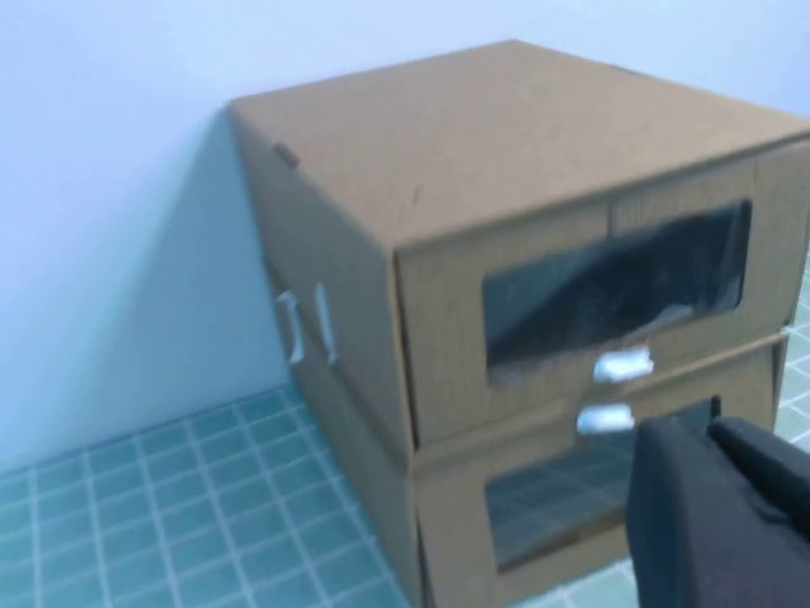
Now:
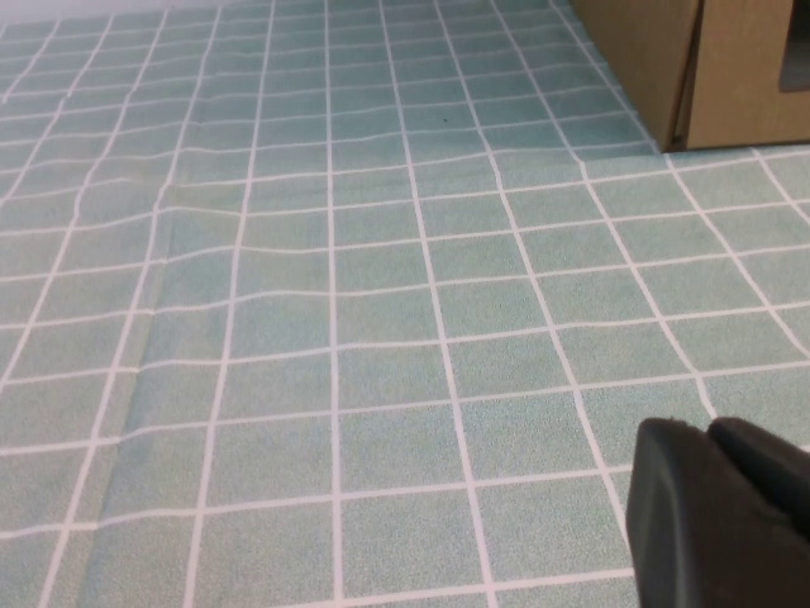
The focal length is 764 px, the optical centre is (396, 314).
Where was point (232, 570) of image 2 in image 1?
out of view
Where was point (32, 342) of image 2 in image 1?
out of view
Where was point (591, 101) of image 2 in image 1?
[353, 567]
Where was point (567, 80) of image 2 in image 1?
[329, 538]
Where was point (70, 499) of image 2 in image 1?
out of view
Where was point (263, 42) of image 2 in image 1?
[30, 537]
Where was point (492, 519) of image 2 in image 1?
out of view
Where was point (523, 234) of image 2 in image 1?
out of view
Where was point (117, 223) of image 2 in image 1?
out of view
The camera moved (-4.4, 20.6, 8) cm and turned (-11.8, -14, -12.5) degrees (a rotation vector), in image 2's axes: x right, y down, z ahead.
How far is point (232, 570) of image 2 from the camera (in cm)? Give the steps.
In image 1: out of view, so can't triangulate
Estimated depth ≈ 25.1 cm
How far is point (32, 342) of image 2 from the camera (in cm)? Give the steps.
In image 1: out of view, so can't triangulate
Estimated depth ≈ 34.4 cm
